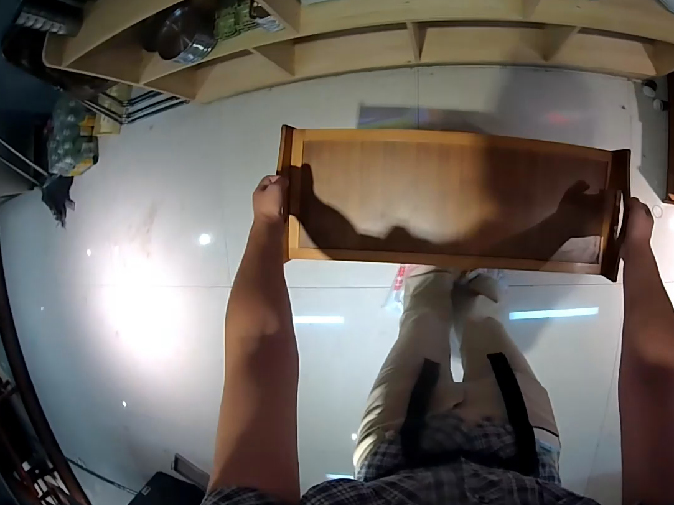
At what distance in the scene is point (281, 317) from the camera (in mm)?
418

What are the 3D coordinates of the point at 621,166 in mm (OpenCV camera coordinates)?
(515, -172, 552)

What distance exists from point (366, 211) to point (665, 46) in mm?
1226

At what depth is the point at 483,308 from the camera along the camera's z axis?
3.753ft

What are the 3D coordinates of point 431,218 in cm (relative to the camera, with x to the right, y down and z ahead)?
(17.2, -6.2, 67.9)

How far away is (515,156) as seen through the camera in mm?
615

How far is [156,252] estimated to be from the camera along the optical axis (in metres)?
1.690

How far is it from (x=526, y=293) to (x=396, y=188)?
836 mm

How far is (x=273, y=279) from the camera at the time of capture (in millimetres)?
461

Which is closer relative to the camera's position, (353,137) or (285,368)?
(285,368)

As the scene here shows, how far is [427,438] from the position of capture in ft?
1.417

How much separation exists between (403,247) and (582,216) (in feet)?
1.144

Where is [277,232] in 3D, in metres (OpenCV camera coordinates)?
(-0.086, -0.028, 0.542)

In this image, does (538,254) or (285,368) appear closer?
(285,368)

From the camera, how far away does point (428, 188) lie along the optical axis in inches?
26.44

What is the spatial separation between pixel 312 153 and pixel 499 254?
1.322ft

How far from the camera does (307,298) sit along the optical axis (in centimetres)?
146.4

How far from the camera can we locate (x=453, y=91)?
1.218m

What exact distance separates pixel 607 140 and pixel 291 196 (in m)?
1.169

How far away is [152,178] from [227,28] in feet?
3.186
